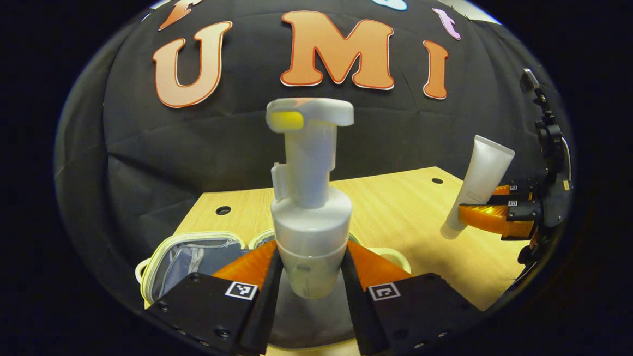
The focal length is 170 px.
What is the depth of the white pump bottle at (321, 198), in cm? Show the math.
Actual span ≈ 4.2 cm
Edges: (275, 198), (349, 198)
Apparent span = 349 - 275 = 74 px
Depth = focal length · actual span / apparent span = 170 · 4.2 / 74 = 9.6 cm
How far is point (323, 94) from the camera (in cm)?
49.7
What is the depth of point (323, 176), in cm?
8.4
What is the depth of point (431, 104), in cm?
56.7
